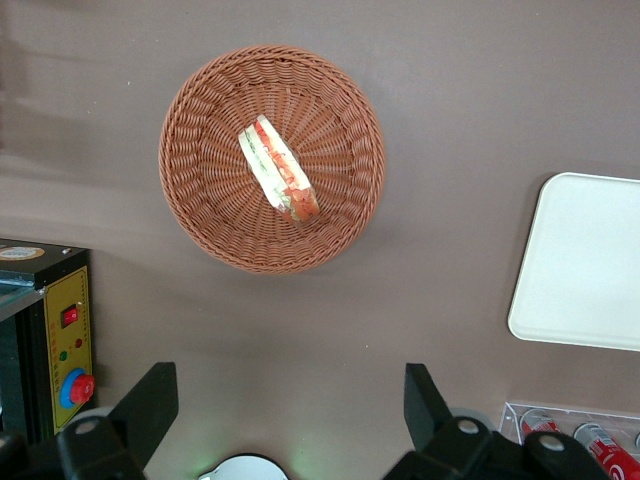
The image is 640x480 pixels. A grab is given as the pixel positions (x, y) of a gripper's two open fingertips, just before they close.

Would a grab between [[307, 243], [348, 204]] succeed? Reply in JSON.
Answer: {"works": false, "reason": "misses"}

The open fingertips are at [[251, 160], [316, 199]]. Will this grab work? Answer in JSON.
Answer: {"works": false, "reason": "slips"}

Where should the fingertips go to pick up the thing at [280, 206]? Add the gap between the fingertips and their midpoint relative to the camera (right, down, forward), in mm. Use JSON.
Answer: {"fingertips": [[259, 197], [307, 160]], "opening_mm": 74, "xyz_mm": [-48, -80, 466]}

